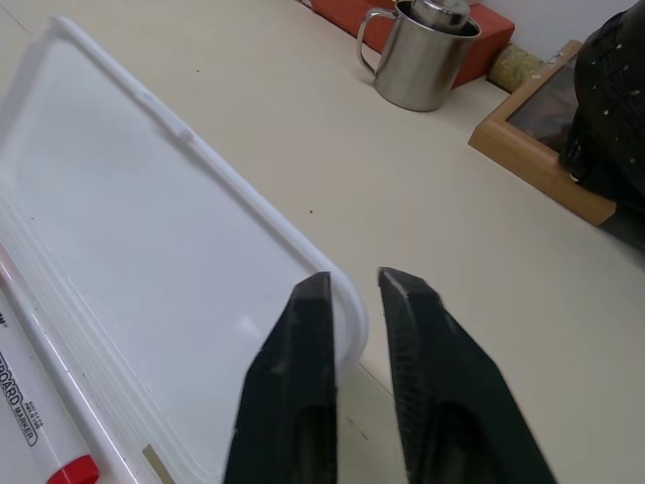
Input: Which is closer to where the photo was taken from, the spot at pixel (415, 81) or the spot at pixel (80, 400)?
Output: Looks like the spot at pixel (80, 400).
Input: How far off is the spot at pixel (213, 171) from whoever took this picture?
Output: Maybe 0.140 m.
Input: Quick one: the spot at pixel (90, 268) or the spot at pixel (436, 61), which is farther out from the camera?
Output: That would be the spot at pixel (436, 61).
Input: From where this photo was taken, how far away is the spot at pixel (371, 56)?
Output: 0.426 m or so.
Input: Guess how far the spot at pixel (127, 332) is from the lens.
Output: I'd estimate 0.154 m.
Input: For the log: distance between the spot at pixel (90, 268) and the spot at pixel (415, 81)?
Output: Estimated: 0.304 m.
